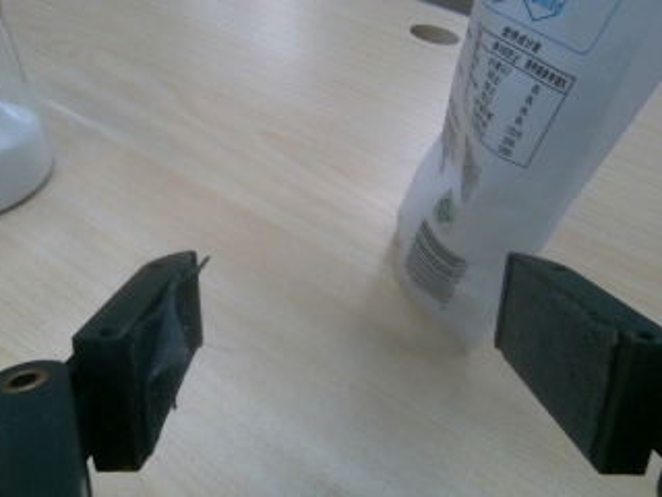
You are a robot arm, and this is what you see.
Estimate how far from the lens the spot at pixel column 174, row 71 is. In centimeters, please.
I'd say 31.7 cm.
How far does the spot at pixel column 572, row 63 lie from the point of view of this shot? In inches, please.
That's 4.5 in.
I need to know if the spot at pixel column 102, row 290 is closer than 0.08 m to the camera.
no
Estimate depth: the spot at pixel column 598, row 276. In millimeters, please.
The spot at pixel column 598, row 276 sits about 235 mm away.
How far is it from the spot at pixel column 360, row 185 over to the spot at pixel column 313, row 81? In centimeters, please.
About 11.9 cm apart.
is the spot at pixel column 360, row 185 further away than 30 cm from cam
no
